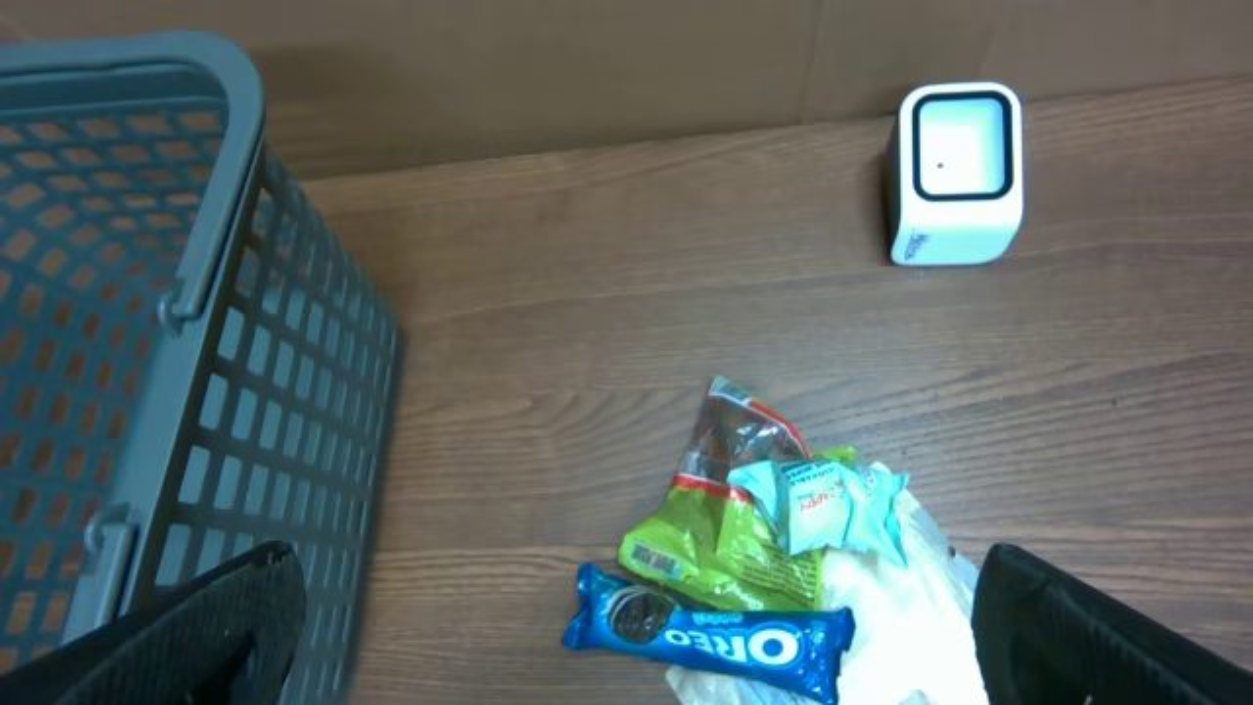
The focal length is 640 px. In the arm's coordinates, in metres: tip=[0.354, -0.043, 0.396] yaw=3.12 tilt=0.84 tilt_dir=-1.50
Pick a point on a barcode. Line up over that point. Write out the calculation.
Barcode: at (652, 561)
Where the gripper would land: (682, 603)
Gap right in the picture ≈ -0.021 m
Gap up in the picture ≈ 0.029 m
Picture right, in the arm's axes = (cos(yaw), sin(yaw)) = (cos(3.12), sin(3.12)) = (-1.000, 0.022)
Picture up, in the arm's axes = (-sin(yaw), cos(yaw)) = (-0.022, -1.000)
Move = gap right × picture right + gap up × picture up = -0.021 × (-1.000, 0.022) + 0.029 × (-0.022, -1.000) = (0.020, -0.029) m
New position = tip + move = (0.354, -0.043) + (0.020, -0.029) = (0.374, -0.072) m
Distance to move = √(0.020² + (-0.029)²) = 0.035 m
Lined up to begin with (within 0.02 m)? 0.035 ≥ 0.02, so no
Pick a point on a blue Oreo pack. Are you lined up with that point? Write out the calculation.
Blue Oreo pack: at (709, 637)
Where the gripper would land: (682, 603)
Gap right in the picture ≈ 0.017 m
Gap up in the picture ≈ -0.021 m
Picture right, in the arm's axes = (cos(yaw), sin(yaw)) = (cos(3.12), sin(3.12)) = (-1.000, 0.022)
Picture up, in the arm's axes = (-sin(yaw), cos(yaw)) = (-0.022, -1.000)
Move = gap right × picture right + gap up × picture up = 0.017 × (-1.000, 0.022) + (-0.021) × (-0.022, -1.000) = (-0.017, 0.021) m
New position = tip + move = (0.354, -0.043) + (-0.017, 0.021) = (0.337, -0.022) m
Distance to move = √((-0.017)² + 0.021²) = 0.027 m
Lined up (within 0.02 m)? 0.027 ≥ 0.02, so no
